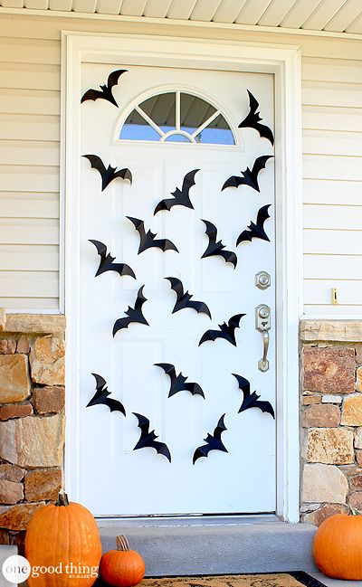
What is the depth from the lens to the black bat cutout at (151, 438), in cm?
364.8
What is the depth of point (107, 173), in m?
3.682
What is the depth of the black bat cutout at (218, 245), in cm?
374.6
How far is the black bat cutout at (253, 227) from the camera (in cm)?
377.7
